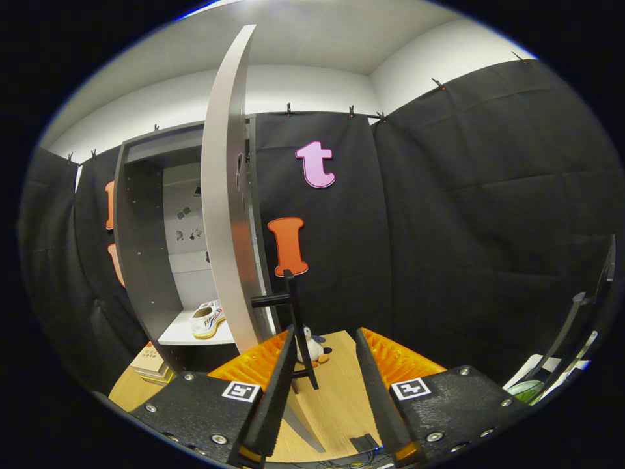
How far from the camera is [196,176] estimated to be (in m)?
0.65

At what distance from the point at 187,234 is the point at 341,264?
0.72 metres

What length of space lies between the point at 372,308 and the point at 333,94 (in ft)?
5.24

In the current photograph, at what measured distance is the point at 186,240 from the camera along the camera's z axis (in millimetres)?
636

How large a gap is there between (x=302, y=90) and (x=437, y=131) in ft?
3.12

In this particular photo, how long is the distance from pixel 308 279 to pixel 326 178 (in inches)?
22.98

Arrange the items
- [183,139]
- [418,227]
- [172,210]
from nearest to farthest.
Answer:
[183,139]
[172,210]
[418,227]

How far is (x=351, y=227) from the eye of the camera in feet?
3.41

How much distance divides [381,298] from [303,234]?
583mm

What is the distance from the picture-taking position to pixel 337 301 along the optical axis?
1045 millimetres

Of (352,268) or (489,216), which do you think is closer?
(489,216)

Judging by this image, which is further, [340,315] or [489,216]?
[340,315]

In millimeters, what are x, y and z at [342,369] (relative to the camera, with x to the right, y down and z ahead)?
(96, 541, 603)

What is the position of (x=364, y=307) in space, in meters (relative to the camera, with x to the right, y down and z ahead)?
(0.279, 0.449, 1.065)

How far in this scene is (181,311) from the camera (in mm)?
613

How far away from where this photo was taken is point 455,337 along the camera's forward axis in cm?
69.0

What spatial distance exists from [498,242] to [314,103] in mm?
1339

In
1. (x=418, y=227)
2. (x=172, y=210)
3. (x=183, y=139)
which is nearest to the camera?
(x=183, y=139)

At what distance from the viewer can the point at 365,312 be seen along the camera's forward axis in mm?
1067

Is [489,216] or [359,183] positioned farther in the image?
[359,183]

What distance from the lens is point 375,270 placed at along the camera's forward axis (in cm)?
106.6

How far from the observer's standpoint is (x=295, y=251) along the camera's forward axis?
40.09 inches

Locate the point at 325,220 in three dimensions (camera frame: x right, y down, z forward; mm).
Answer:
(64, -78, 1028)
